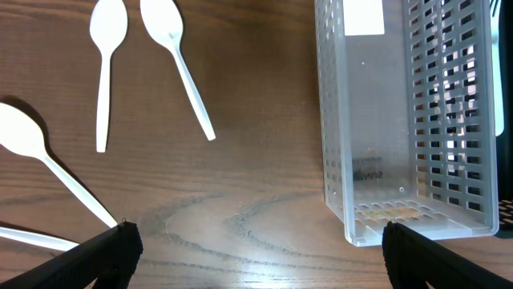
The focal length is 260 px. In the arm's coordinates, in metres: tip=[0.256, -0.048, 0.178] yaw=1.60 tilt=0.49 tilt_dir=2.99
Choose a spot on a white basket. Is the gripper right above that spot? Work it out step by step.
White basket: pixel (405, 77)
Where the gripper would land: (241, 179)
Offset right in the image ≈ 0.190 m
Offset up in the image ≈ 0.119 m
Image right, in the arm's axes = (cos(yaw), sin(yaw)) = (cos(1.60), sin(1.60)) = (-0.029, 1.000)
Image up, in the arm's axes = (-sin(yaw), cos(yaw)) = (-1.000, -0.029)
Move = offset right · image right + offset up · image up = 0.190 · (-0.029, 1.000) + 0.119 · (-1.000, -0.029) = (-0.125, 0.187) m
Target = tip + move = (0.256, -0.048) + (-0.125, 0.187) = (0.131, 0.139) m
Length of the move = √((-0.125)² + 0.187²) = 0.225 m
Lined up (within 0.02 m)? 0.225 ≥ 0.02, so no
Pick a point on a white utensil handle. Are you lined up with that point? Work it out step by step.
White utensil handle: pixel (78, 191)
Where the gripper would land: (241, 179)
Offset right in the image ≈ -0.172 m
Offset up in the image ≈ -0.013 m
Image right, in the arm's axes = (cos(yaw), sin(yaw)) = (cos(1.60), sin(1.60)) = (-0.029, 1.000)
Image up, in the arm's axes = (-sin(yaw), cos(yaw)) = (-1.000, -0.029)
Move = offset right · image right + offset up · image up = -0.172 · (-0.029, 1.000) + (-0.013) · (-1.000, -0.029) = (0.018, -0.172) m
Target = tip + move = (0.256, -0.048) + (0.018, -0.172) = (0.274, -0.220) m
Length of the move = √(0.018² + (-0.172)²) = 0.173 m
Lined up (within 0.02 m)? 0.173 ≥ 0.02, so no
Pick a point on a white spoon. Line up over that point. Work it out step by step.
White spoon: pixel (164, 32)
Where the gripper would land: (241, 179)
Offset right in the image ≈ -0.084 m
Offset up in the image ≈ 0.158 m
Image right, in the arm's axes = (cos(yaw), sin(yaw)) = (cos(1.60), sin(1.60)) = (-0.029, 1.000)
Image up, in the arm's axes = (-sin(yaw), cos(yaw)) = (-1.000, -0.029)
Move = offset right · image right + offset up · image up = -0.084 · (-0.029, 1.000) + 0.158 · (-1.000, -0.029) = (-0.156, -0.089) m
Target = tip + move = (0.256, -0.048) + (-0.156, -0.089) = (0.100, -0.137) m
Length of the move = √((-0.156)² + (-0.089)²) = 0.180 m
Lined up to begin with (within 0.02 m)? 0.180 ≥ 0.02, so no
